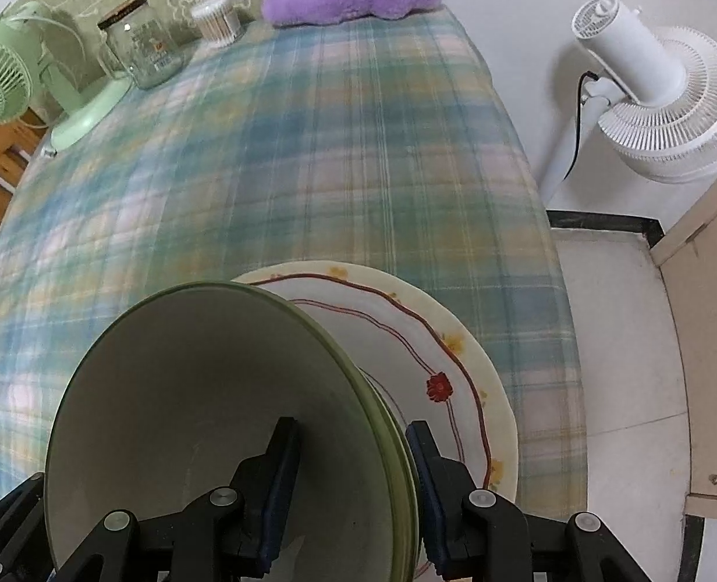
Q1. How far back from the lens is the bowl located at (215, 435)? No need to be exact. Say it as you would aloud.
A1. twelve centimetres

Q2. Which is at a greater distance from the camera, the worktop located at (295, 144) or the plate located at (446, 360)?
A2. the worktop

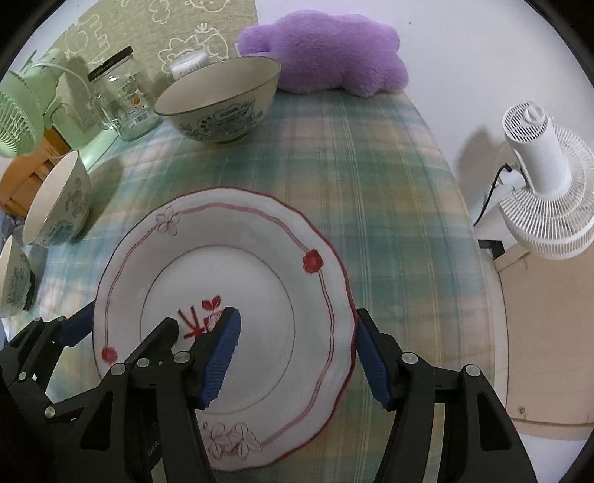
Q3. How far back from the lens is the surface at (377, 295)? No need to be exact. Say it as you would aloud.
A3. fourteen centimetres

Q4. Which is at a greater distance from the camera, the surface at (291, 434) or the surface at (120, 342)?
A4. the surface at (120, 342)

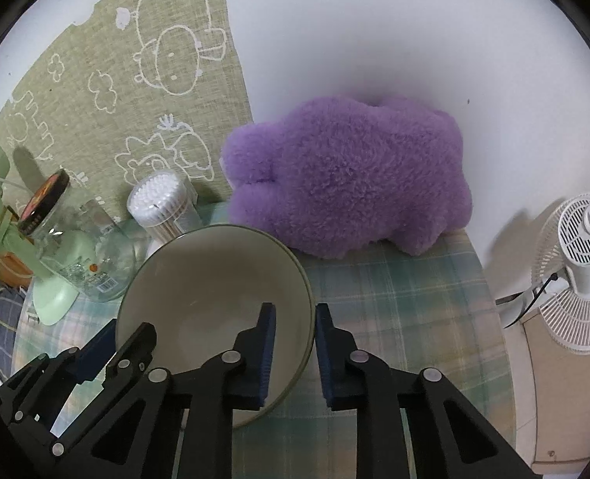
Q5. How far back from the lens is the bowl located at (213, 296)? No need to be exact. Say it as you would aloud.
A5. sixteen centimetres

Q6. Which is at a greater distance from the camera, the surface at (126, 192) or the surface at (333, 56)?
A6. the surface at (126, 192)

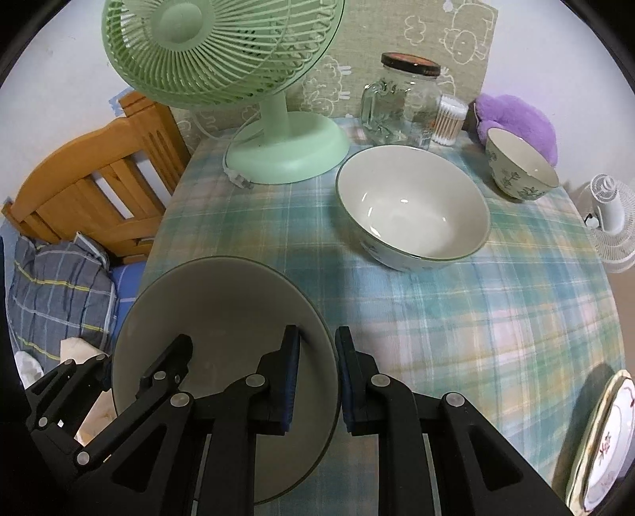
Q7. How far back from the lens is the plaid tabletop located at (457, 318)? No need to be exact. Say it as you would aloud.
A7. nineteen centimetres

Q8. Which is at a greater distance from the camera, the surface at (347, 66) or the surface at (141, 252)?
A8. the surface at (141, 252)

